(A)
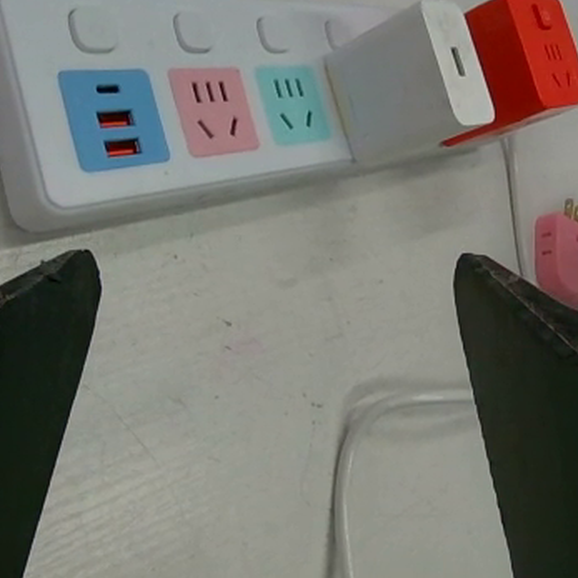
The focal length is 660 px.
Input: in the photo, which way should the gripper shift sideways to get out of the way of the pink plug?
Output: Left.
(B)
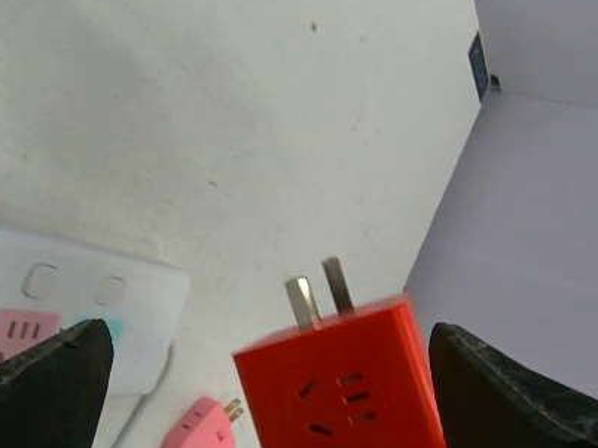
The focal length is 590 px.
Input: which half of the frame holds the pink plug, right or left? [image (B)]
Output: Left.
